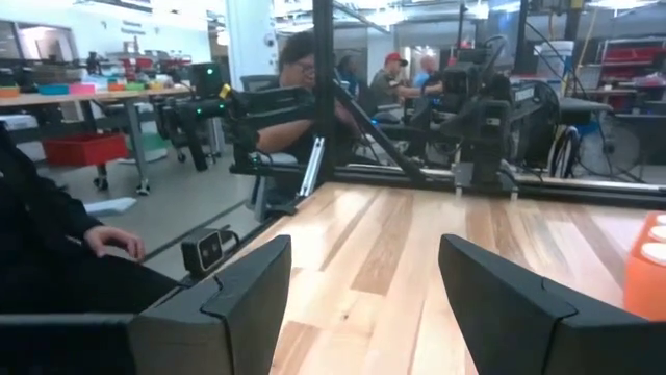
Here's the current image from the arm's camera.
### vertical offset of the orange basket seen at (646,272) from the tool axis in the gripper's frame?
down: 14.8 centimeters

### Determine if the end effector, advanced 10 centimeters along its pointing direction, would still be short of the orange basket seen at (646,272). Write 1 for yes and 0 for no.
1

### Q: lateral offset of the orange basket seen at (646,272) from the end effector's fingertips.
right: 31.5 centimeters

